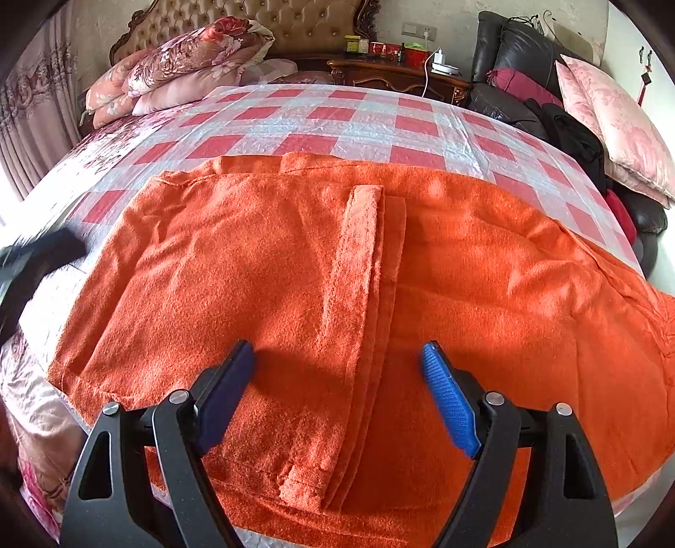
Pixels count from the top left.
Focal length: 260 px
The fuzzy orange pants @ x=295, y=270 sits 146 mm from the camera.
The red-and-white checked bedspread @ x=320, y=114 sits 303 mm from the camera.
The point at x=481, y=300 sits 133 mm from the camera.
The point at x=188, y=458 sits 45 mm from the camera.
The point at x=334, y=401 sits 106 mm from the camera.
